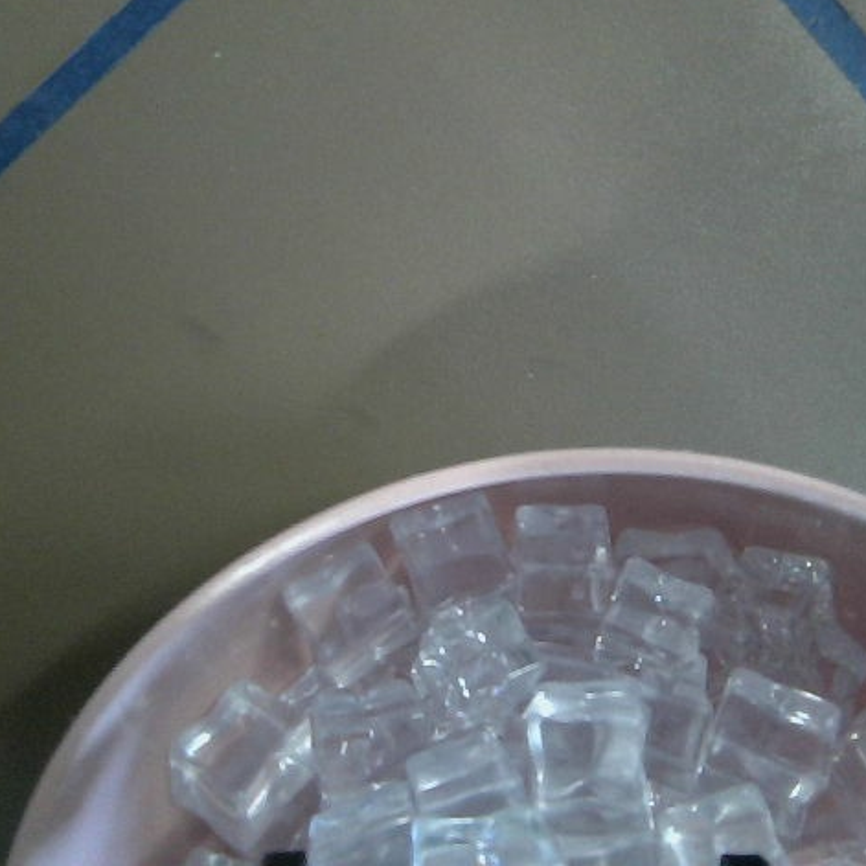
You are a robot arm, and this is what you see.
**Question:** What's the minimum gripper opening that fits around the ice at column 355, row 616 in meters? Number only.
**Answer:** 0.024

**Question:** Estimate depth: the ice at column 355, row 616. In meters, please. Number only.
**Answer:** 0.181

